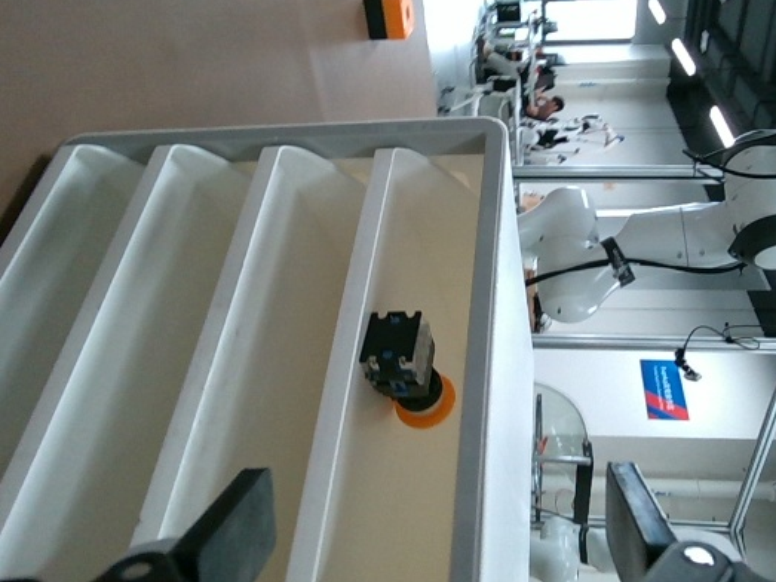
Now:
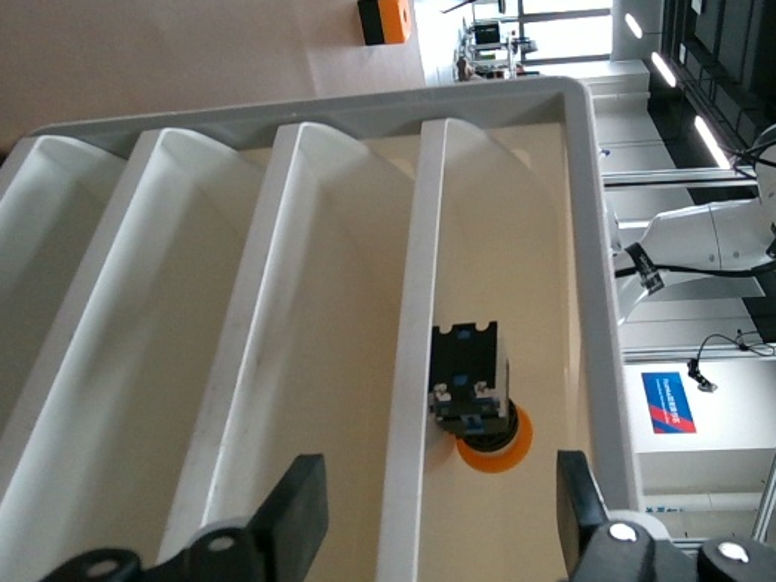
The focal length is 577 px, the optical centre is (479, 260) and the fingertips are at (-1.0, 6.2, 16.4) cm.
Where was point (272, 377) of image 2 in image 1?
[248, 343]
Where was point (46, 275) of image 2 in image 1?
[80, 254]
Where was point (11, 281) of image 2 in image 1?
[54, 258]
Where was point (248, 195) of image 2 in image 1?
[239, 197]
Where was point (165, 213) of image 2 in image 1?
[173, 210]
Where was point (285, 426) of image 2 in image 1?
[258, 378]
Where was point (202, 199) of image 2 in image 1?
[203, 198]
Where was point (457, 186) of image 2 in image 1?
[408, 198]
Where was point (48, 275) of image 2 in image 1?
[81, 254]
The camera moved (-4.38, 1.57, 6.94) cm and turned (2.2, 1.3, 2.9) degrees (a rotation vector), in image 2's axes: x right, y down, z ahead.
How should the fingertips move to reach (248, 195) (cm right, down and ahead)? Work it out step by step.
Same point in image 1: (239, 197)
Lens distortion: small
With the camera's turn undone = (239, 197) rotated by (-2.2, -1.3, -2.9) degrees = (222, 231)
Disparity in y = 231 - 195 = 36 px
Pixels from centre = 231 - 260 = -29 px
Depth = (focal length · move down - pixels from centre · move ahead) / disparity = (577 · 1.57 - (-29) · 6.94) / 36 = (905.89 - (-201.26)) / 36 = 1107.15 / 36 = 30.8 cm
Right of the camera = (x - centre x) · depth / focal length = (248 - 479) · 30.8 / 577 = -12.3 cm
Down from the camera = (y - centre y) · depth / focal length = (195 - 260) · 30.8 / 577 = -3.5 cm
Offset = (right, down, depth) - fingertips = (-12.3, -3.5, 30.8) - (-1.0, 6.2, 16.4) = (-11.3, -9.7, 14.4) cm
Is that point where the fingertips would close? no
